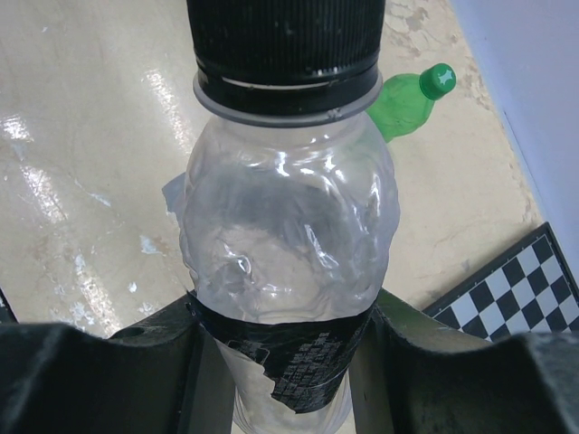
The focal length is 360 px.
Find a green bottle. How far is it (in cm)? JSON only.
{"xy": [401, 110], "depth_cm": 38.1}
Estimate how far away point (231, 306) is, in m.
0.072
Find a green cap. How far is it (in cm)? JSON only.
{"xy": [439, 79], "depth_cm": 33.9}
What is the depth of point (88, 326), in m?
0.369
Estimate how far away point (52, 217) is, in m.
0.368
